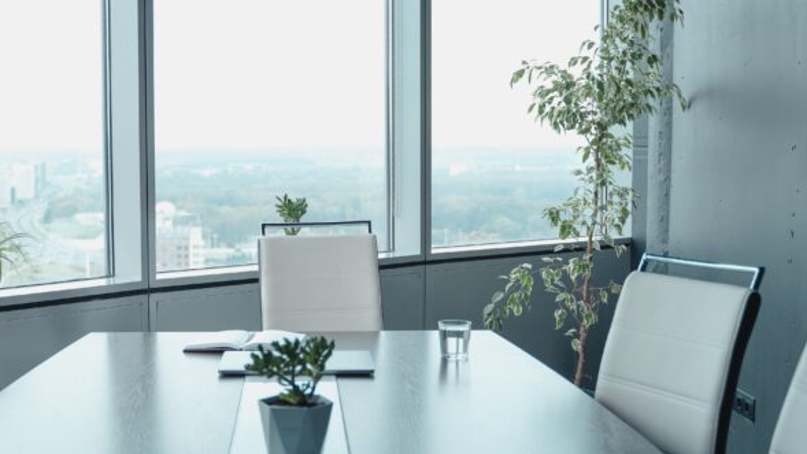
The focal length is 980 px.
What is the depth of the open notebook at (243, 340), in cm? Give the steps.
Opposite edges: (185, 345), (303, 335)
Real size ≈ 33.6 cm
Size in the image = √((303 - 185)² + (345 - 335)²) = 118 px
Distance = focal length × real size / size in the image = 980 × 33.6 / 118 = 279.1 cm
